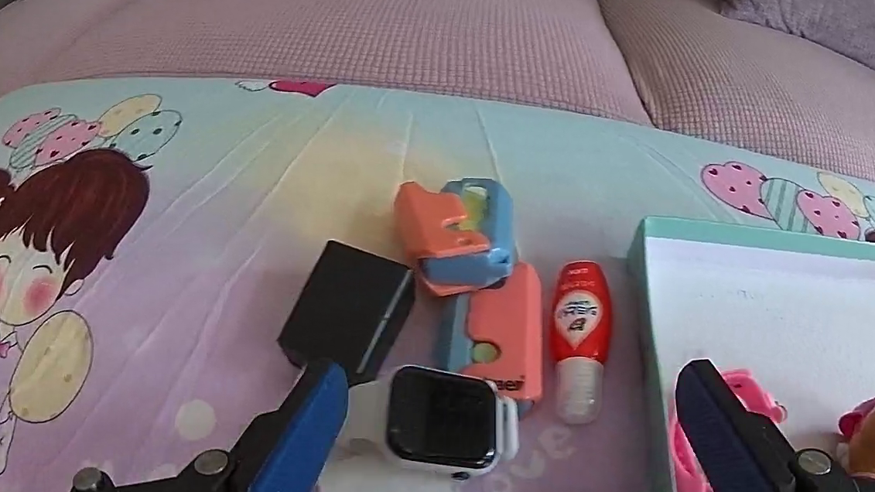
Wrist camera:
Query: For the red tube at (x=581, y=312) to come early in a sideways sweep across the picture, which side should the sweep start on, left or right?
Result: right
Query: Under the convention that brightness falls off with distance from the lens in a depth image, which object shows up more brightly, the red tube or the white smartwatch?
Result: the white smartwatch
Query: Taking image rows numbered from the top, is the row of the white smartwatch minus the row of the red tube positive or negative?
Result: positive
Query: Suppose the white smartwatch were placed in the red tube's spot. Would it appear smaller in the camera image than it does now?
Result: yes
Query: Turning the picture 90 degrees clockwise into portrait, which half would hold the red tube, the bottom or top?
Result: bottom
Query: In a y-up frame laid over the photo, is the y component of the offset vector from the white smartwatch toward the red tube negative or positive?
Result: positive
